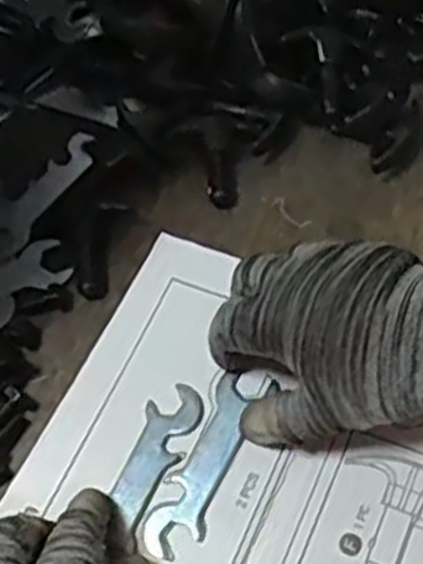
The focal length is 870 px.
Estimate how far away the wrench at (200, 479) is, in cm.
39.4
